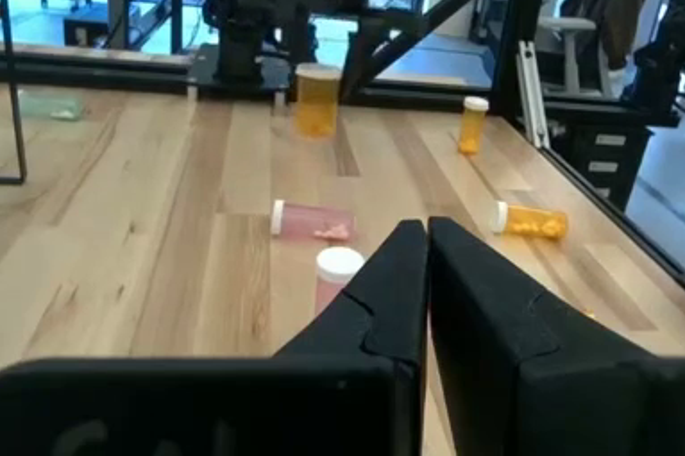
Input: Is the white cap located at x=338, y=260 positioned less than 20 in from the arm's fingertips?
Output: yes
